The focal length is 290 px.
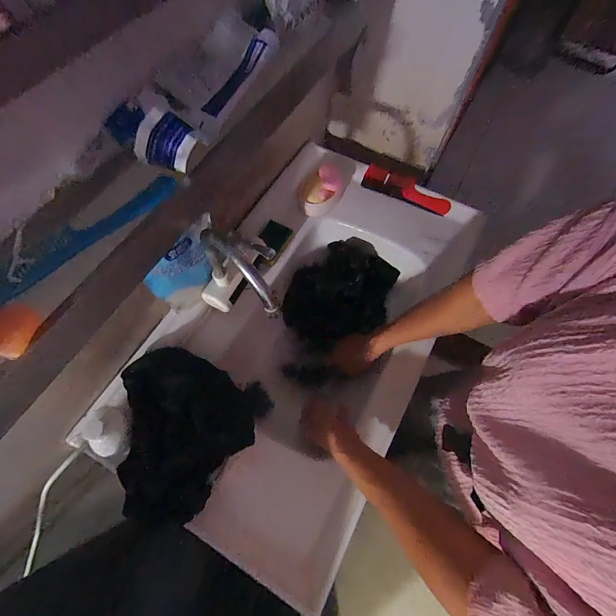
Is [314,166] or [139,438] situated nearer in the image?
[139,438]

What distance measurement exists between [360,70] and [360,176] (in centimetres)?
20.2

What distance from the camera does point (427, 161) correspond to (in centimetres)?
72.2

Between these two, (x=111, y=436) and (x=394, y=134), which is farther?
(x=394, y=134)

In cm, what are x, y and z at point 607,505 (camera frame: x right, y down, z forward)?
(18.7, 12.3, 18.3)

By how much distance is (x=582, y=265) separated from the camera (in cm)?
25.9

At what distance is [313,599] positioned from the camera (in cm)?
40.6

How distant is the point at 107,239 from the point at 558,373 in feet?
1.322

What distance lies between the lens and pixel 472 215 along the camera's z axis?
2.155ft

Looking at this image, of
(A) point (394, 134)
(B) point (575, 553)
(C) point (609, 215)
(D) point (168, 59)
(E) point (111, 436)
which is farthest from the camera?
(A) point (394, 134)

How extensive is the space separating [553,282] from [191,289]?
49.9 centimetres

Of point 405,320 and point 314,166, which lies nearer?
point 405,320

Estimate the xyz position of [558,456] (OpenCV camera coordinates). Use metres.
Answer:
(0.193, 0.114, 0.226)

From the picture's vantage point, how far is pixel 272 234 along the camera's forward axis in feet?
2.115

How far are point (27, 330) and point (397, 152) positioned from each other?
794 millimetres

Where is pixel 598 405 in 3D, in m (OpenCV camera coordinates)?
(0.204, 0.068, 0.207)

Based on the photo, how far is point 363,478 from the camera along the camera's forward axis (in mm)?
394

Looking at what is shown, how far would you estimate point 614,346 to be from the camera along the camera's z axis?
0.659 ft

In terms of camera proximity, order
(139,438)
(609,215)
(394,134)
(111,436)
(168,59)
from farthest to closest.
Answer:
1. (394,134)
2. (139,438)
3. (111,436)
4. (168,59)
5. (609,215)

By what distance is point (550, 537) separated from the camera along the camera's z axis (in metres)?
0.207

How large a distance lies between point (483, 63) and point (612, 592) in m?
0.758

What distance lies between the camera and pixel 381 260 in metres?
0.690

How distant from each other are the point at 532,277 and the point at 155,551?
2.734ft
